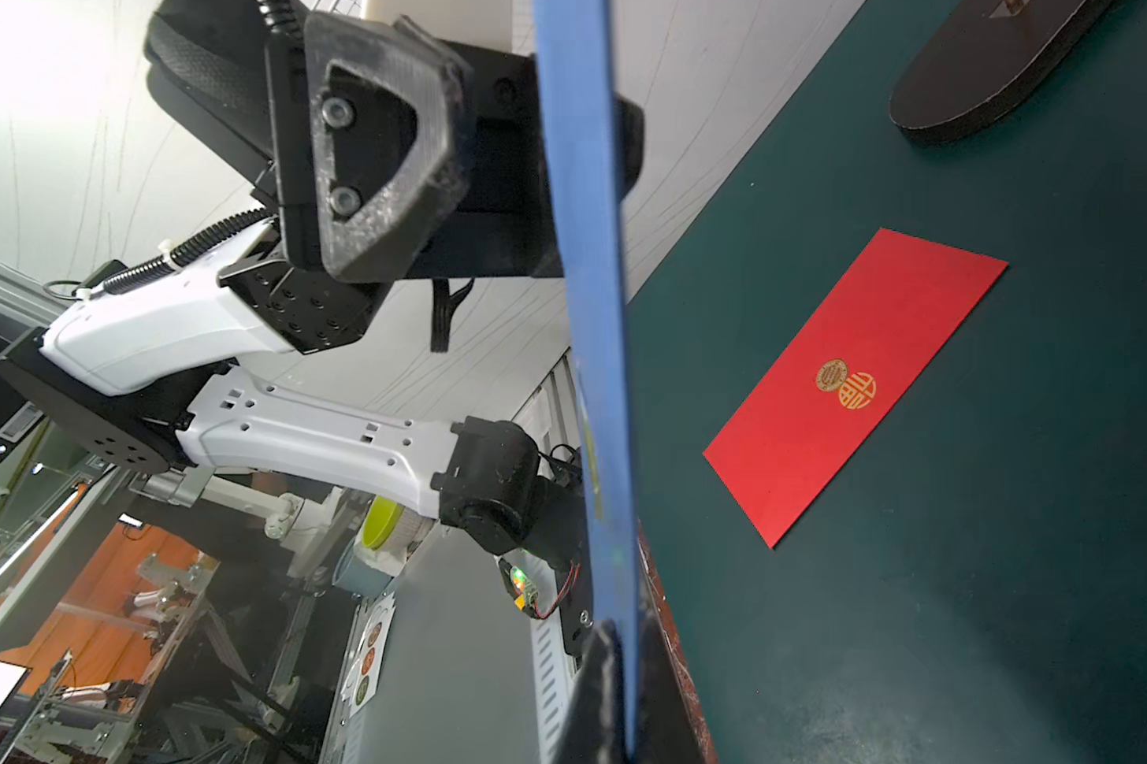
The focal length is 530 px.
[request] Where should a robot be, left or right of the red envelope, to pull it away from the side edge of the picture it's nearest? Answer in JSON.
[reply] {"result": "left"}
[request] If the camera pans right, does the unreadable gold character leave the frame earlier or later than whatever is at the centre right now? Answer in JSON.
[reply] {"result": "later"}
